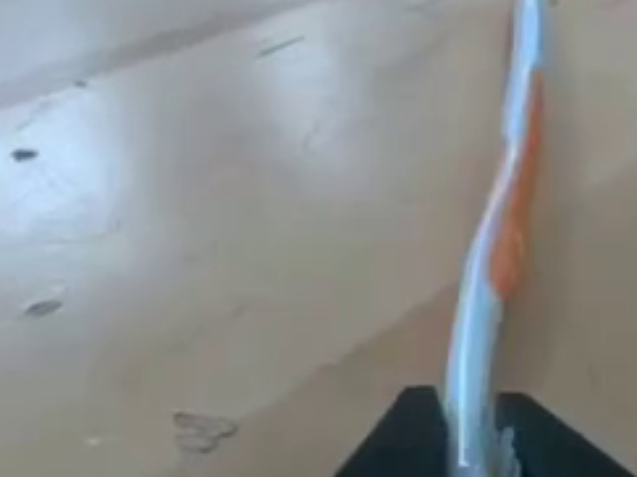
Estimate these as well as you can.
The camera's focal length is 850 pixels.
How far apart, point to point, are pixel (247, 9) and pixel (145, 300)? I need it in inches. Return JSON.

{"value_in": 5}

Tell me the distance from the viewpoint to pixel (321, 14). I need it in inches. Return JSON.

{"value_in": 11}

Tell me how far into the scene pixel (633, 79) sits, measured from the camera. I need it in inches. Return JSON.

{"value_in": 10}

